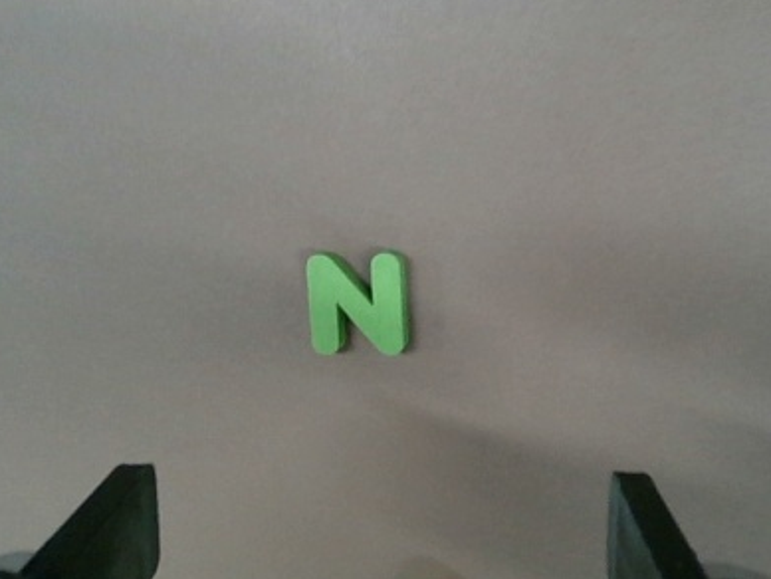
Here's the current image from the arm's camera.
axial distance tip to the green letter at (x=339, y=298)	8 centimetres.
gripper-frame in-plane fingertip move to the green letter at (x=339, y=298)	Left by 2 centimetres, up by 3 centimetres.
